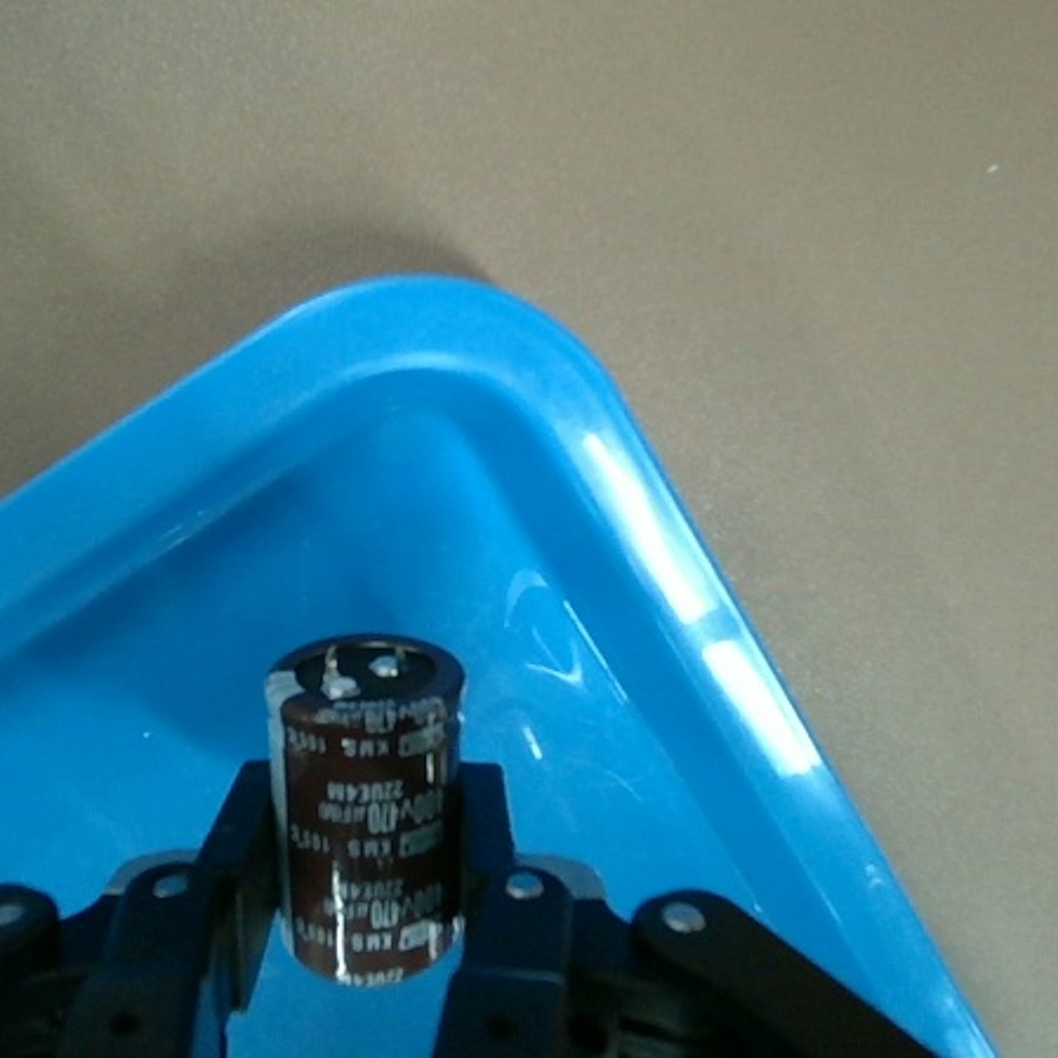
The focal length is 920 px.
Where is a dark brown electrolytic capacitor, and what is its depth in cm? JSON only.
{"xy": [366, 814], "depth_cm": 12.7}
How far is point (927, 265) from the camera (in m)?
0.168
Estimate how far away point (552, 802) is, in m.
0.189
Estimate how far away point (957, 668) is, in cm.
19.0
